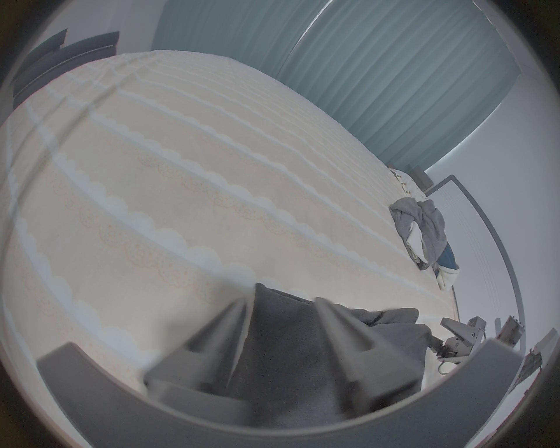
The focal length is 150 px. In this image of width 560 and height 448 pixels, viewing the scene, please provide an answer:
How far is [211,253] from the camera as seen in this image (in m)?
0.11

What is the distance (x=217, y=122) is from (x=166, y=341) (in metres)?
0.26

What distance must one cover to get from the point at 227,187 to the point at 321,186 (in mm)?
156

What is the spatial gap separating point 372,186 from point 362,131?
112.5 cm

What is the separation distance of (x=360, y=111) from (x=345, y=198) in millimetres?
1331

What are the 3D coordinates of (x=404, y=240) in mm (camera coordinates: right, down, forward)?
(341, 43, 340)

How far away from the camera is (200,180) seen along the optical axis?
13.3 cm

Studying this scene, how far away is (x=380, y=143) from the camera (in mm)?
1176

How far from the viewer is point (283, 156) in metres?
0.23

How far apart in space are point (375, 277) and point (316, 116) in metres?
0.70

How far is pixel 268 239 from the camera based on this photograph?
140mm

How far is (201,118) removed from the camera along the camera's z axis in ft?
0.59

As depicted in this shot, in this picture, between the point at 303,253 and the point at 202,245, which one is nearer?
the point at 202,245

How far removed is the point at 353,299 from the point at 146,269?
0.656 feet

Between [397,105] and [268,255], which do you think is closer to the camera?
[268,255]

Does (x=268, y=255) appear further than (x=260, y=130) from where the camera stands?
No

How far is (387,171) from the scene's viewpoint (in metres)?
0.90

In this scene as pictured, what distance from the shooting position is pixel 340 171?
0.33 metres

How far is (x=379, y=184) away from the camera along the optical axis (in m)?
0.52

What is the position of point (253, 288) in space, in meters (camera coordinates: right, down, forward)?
(-0.019, 0.047, 0.104)

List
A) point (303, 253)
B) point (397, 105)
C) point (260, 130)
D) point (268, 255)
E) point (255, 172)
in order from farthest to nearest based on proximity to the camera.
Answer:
1. point (397, 105)
2. point (260, 130)
3. point (255, 172)
4. point (303, 253)
5. point (268, 255)

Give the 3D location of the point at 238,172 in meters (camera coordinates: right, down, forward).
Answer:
(-0.046, -0.059, 0.163)

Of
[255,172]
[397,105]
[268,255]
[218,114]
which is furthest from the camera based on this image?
[397,105]
